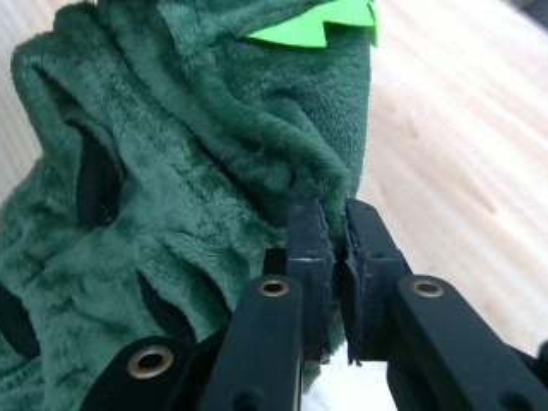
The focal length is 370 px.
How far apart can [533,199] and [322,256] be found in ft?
0.75

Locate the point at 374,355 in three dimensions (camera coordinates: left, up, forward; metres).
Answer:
(-0.021, -0.031, 0.076)

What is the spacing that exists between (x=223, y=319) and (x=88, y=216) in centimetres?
7.5

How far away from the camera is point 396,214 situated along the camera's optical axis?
226mm

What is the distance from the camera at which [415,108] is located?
26.5 centimetres

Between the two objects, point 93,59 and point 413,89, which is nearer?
point 93,59

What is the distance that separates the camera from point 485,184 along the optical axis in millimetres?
239

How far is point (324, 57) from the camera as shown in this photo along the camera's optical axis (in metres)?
0.10

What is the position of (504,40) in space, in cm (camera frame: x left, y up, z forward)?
(-19.7, 14.1, 30.4)

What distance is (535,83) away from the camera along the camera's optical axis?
0.28 meters

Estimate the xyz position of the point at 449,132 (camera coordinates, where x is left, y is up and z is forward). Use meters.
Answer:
(-0.125, 0.052, 0.256)

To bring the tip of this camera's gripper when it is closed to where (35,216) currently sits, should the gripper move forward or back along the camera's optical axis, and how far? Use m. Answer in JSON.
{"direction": "forward", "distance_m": 0.052}

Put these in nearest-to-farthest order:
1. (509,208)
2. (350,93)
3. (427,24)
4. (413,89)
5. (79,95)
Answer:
(350,93) → (79,95) → (509,208) → (413,89) → (427,24)

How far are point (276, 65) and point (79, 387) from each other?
0.391 ft

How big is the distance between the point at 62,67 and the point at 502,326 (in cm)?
23.4

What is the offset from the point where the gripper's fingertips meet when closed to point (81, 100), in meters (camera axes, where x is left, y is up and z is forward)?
(0.074, 0.038, 0.003)

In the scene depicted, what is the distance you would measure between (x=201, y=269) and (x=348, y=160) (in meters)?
0.05

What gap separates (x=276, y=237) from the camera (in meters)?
0.10

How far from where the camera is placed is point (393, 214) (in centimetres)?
22.6

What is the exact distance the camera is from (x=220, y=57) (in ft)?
0.33

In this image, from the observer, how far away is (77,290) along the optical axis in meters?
0.15

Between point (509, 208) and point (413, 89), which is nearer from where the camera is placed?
point (509, 208)

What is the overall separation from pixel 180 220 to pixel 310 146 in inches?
1.76

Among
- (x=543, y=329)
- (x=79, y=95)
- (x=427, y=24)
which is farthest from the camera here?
(x=427, y=24)

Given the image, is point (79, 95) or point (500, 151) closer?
point (79, 95)

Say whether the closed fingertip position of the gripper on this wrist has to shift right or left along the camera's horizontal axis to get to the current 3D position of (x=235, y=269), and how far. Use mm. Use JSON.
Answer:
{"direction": "left", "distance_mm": 26}

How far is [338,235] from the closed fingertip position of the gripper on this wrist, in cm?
1.8
